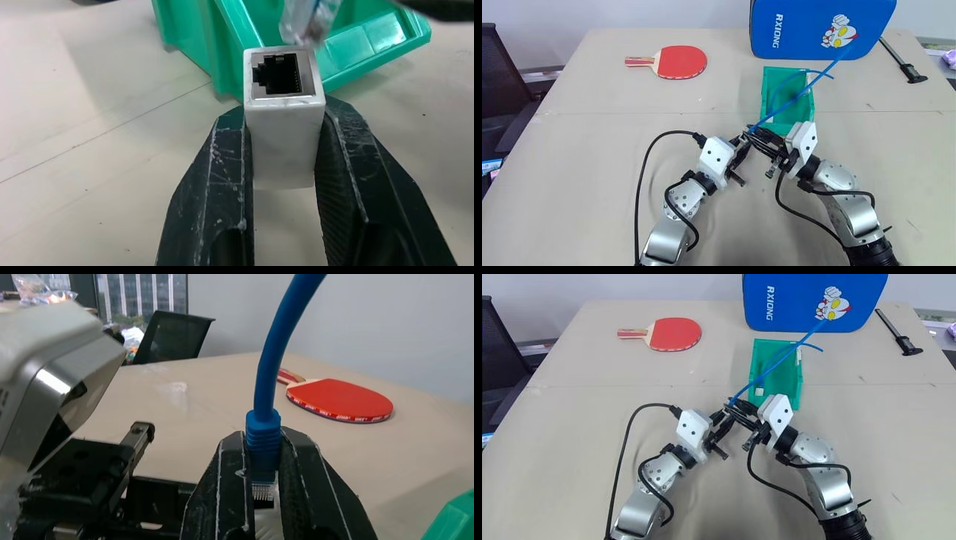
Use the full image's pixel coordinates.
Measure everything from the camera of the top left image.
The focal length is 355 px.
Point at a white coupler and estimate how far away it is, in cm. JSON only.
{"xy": [284, 112], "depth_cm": 7.7}
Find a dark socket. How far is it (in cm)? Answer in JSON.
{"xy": [282, 72], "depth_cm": 8.7}
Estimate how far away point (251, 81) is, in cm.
8.3
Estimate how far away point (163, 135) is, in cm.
18.4
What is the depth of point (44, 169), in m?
0.168
